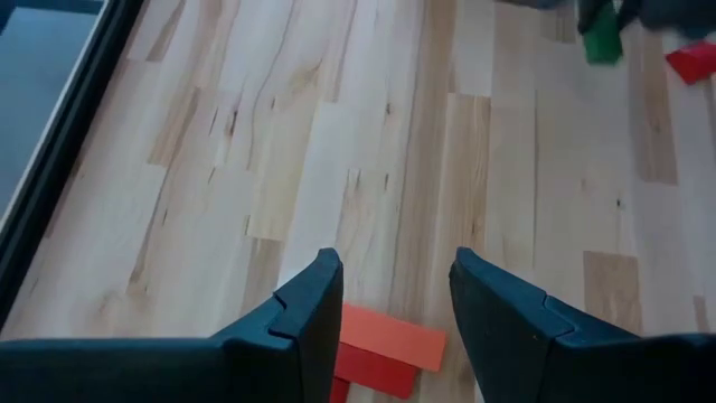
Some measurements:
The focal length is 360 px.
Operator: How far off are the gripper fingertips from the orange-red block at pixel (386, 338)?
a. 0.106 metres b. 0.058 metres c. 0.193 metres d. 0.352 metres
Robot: c.
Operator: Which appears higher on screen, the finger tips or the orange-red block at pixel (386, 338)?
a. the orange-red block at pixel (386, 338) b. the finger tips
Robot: b.
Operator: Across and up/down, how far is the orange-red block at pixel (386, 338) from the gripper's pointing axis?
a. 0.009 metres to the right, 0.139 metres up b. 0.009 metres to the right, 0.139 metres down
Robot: b.
